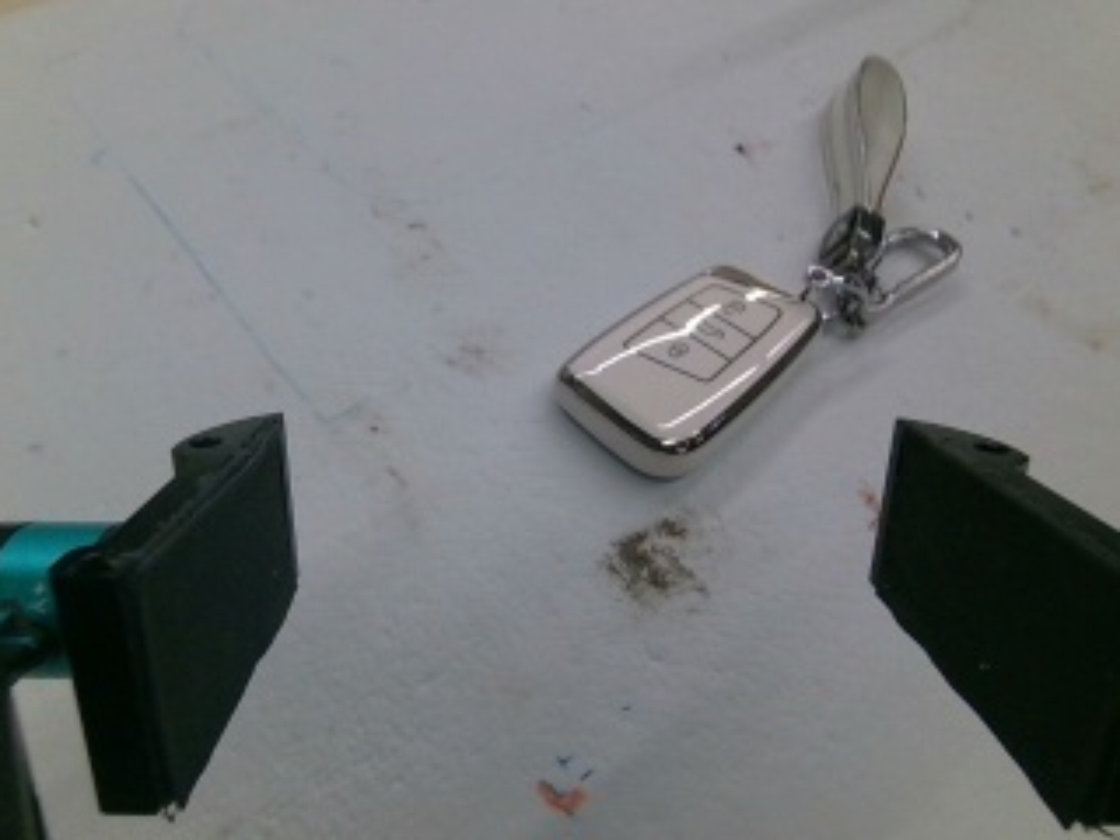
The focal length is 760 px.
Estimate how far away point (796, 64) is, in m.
0.290
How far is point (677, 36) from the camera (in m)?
0.300
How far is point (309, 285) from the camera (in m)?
0.222
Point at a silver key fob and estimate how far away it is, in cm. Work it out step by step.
Location: (663, 383)
Edges: (640, 310), (747, 416)
Apparent size = sqrt((747 - 640)^2 + (416 - 310)^2) = 151 px
True size ≈ 3.9 cm
Depth = focal length * true size / apparent size = 760 * 3.9 / 151 = 19.6 cm
